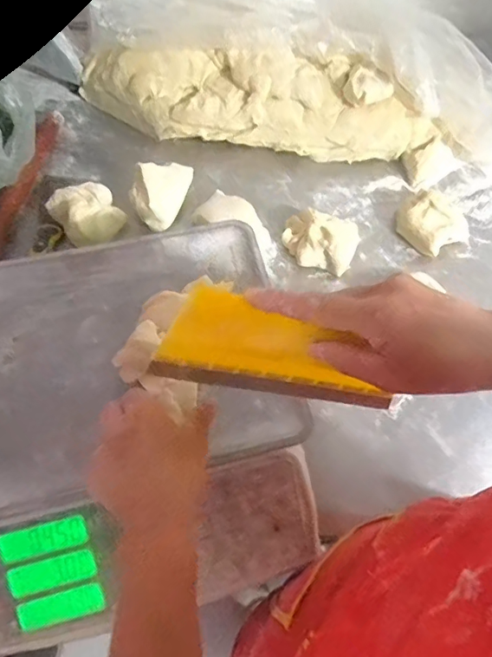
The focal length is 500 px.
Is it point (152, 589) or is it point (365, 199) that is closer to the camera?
point (152, 589)

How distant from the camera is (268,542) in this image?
459 millimetres

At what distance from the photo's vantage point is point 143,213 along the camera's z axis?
0.632 m

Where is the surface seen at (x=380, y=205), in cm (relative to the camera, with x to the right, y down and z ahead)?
(18.5, -16.8, 68.3)

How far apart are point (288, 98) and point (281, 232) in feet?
0.580

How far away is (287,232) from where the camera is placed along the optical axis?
643mm

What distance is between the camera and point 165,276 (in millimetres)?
505

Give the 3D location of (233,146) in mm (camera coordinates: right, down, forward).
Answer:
(-18, -258, 706)

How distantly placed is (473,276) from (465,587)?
0.489 m

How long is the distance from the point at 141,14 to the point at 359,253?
1.394 feet

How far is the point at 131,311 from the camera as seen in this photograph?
49.3 centimetres

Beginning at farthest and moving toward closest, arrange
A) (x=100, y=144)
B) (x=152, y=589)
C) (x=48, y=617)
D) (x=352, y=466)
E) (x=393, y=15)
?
(x=100, y=144)
(x=393, y=15)
(x=352, y=466)
(x=48, y=617)
(x=152, y=589)

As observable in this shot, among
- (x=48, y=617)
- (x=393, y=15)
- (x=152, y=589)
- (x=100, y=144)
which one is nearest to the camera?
(x=152, y=589)

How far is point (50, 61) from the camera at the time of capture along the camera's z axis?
2.323ft

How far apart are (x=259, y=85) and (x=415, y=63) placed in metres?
0.198

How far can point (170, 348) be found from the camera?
0.372 m

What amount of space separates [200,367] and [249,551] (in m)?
0.188

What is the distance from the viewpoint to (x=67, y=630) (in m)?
0.442

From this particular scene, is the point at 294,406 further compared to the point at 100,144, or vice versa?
the point at 100,144

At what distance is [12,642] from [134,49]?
673 millimetres

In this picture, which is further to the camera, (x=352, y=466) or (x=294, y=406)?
(x=352, y=466)

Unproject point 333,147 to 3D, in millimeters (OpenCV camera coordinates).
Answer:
(122, -251, 693)

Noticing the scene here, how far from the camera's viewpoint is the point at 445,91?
639 mm
